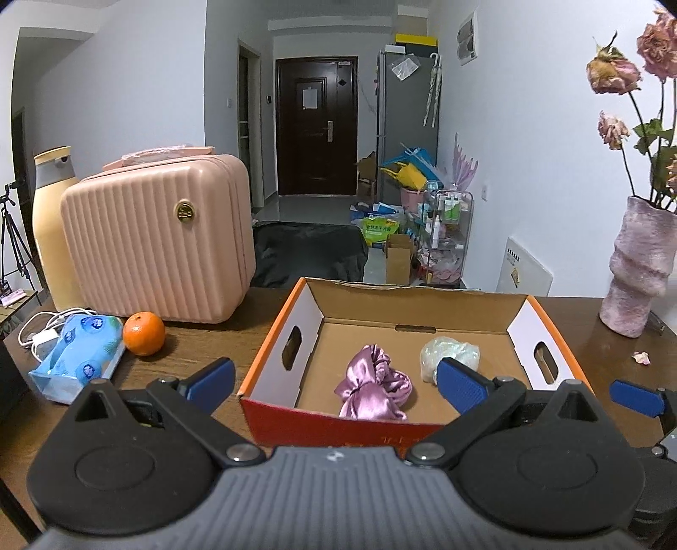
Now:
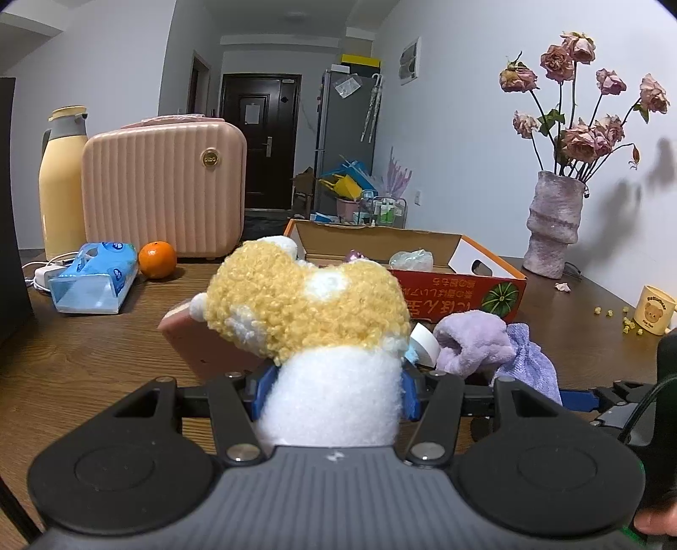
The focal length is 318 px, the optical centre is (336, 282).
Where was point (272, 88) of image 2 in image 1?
[328, 71]
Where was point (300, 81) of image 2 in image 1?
[356, 62]
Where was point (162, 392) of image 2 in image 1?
on the gripper
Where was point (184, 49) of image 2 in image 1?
[226, 42]
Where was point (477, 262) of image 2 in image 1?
[541, 345]
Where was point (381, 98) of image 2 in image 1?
[441, 80]
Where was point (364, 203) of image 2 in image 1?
[428, 196]
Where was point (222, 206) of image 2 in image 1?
[209, 269]
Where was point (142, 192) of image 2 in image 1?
[122, 253]
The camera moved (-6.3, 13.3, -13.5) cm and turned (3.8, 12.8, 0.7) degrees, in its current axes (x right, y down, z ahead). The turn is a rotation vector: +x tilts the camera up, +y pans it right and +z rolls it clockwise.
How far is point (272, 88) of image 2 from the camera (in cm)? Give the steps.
Same point in image 1: (328, 71)
Lens distortion: too large to triangulate
Estimated depth: about 398.3 cm
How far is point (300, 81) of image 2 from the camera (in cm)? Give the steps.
Same point in image 1: (356, 62)
Lens distortion: too large to triangulate
Estimated depth: about 396.9 cm
